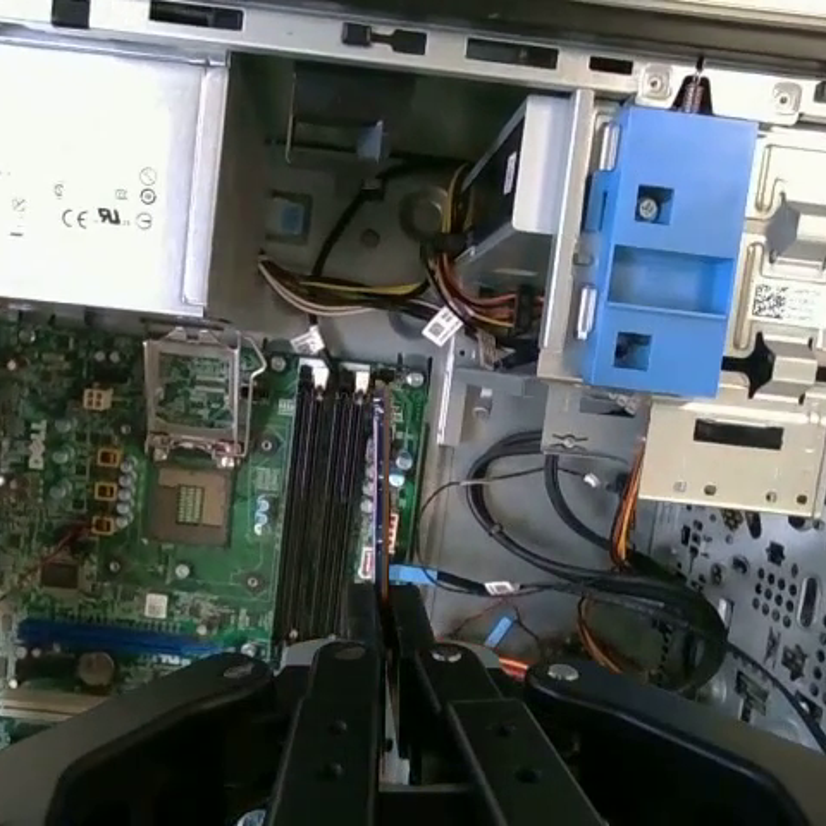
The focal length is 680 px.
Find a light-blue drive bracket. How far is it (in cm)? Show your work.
Pixel: (653, 241)
Endpoints: (638, 391), (680, 112)
Size in pixels = sqrt((680 - 638)^2 + (391 - 112)^2) = 282 px
True size ≈ 8.2 cm
Depth = focal length * true size / size in pixels = 680 * 8.2 / 282 = 19.8 cm
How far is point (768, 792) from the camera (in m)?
0.079
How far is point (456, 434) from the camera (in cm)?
36.5
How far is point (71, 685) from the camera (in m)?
0.371
